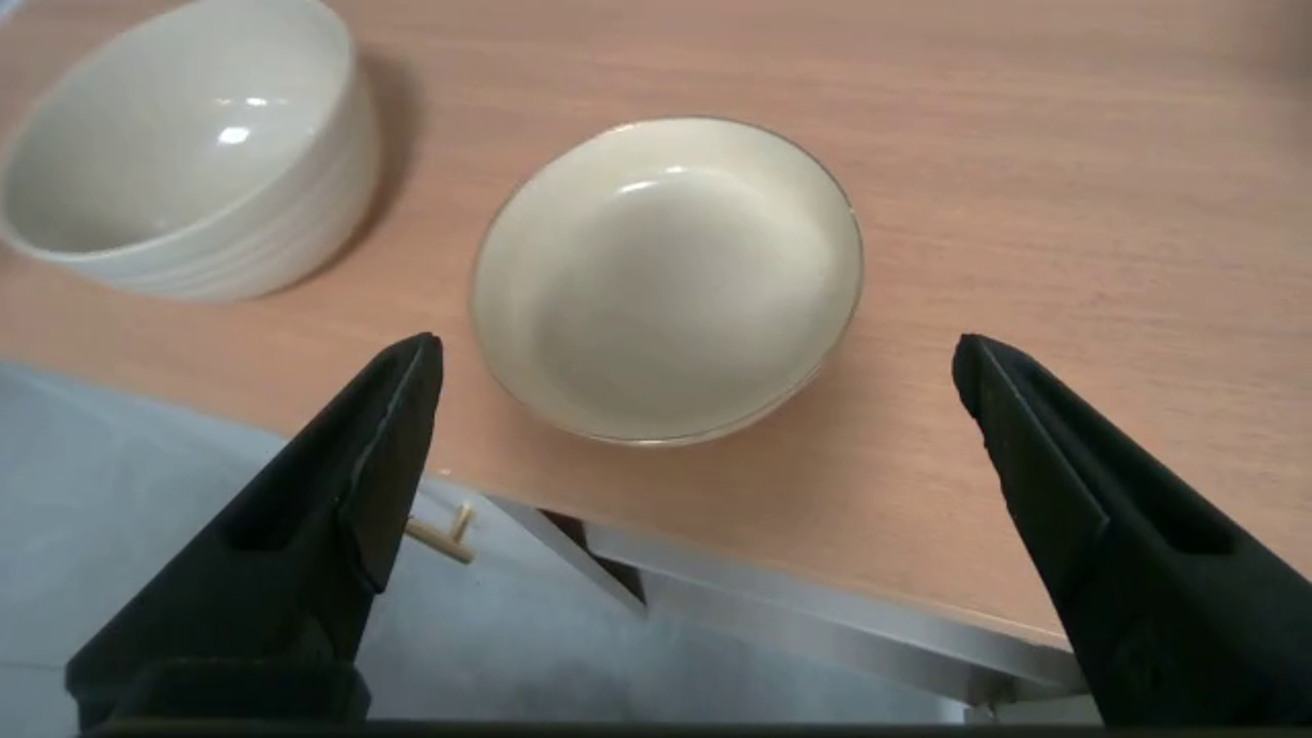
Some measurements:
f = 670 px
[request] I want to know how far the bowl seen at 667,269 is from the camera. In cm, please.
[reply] It's roughly 26 cm from the lens.
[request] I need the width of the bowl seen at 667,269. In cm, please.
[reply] Close to 14 cm.
